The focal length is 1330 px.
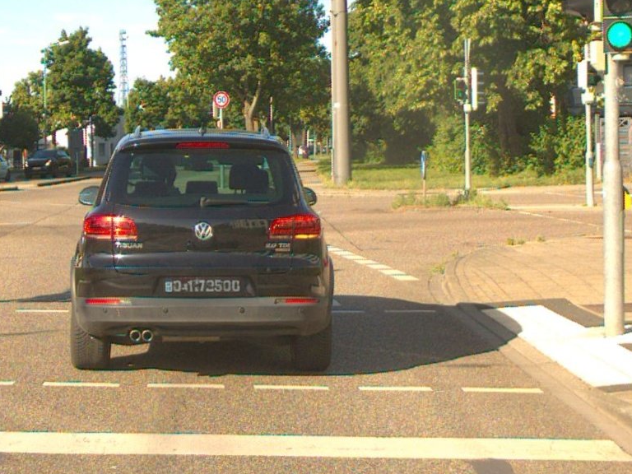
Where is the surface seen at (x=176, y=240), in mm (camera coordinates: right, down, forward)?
(-891, 24, 8449)

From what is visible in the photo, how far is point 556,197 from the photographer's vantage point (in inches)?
1352

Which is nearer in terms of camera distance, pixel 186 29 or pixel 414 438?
pixel 414 438

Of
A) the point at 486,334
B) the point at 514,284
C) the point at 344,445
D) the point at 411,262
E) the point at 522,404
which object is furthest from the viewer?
the point at 411,262

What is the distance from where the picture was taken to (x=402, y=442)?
23.4 ft

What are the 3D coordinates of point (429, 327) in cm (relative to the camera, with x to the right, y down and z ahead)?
(100, 75, 1182)

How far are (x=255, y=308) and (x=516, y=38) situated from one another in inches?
1290

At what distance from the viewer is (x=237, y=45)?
191ft

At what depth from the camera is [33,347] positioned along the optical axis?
1031 cm

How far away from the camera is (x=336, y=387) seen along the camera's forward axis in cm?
899

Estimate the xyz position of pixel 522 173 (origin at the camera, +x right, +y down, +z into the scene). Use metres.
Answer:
(6.61, -1.97, 43.14)

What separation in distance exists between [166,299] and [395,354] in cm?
245

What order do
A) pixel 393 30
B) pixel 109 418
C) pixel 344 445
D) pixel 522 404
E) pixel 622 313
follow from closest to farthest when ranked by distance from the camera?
pixel 344 445 → pixel 109 418 → pixel 522 404 → pixel 622 313 → pixel 393 30

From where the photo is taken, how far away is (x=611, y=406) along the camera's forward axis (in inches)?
328

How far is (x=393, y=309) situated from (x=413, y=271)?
12.7 feet

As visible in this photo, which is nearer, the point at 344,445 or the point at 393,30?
the point at 344,445

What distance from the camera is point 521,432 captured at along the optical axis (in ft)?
25.0

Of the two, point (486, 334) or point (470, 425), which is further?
point (486, 334)

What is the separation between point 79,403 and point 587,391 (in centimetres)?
331

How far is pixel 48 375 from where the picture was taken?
357 inches

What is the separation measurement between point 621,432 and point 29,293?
8.11 meters

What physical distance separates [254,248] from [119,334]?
3.45 ft

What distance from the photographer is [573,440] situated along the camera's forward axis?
24.2 feet
